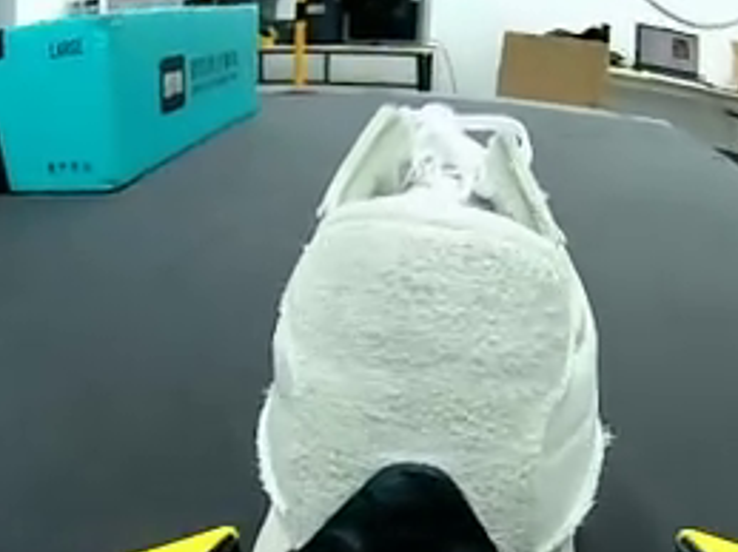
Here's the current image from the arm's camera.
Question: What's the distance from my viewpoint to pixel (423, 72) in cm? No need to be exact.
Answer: 287 cm.

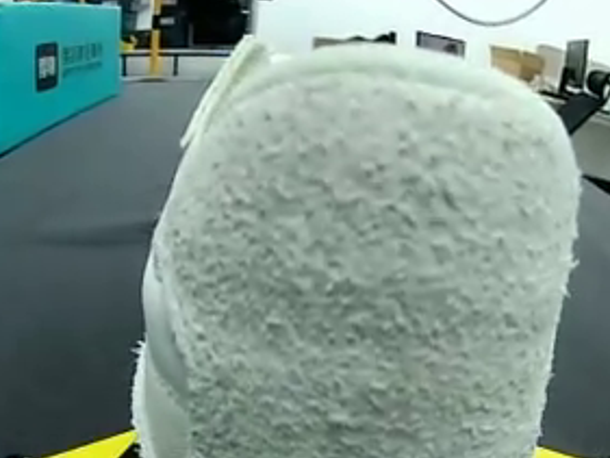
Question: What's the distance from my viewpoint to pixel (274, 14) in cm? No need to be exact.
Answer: 288 cm.

